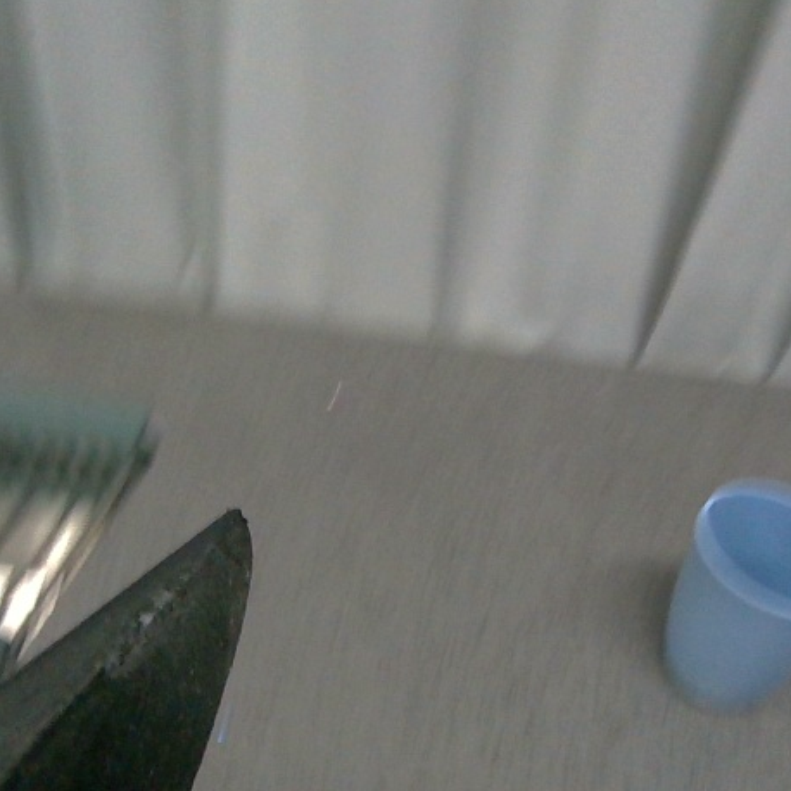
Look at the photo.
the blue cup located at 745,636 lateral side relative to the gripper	right
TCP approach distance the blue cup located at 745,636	15.6 cm
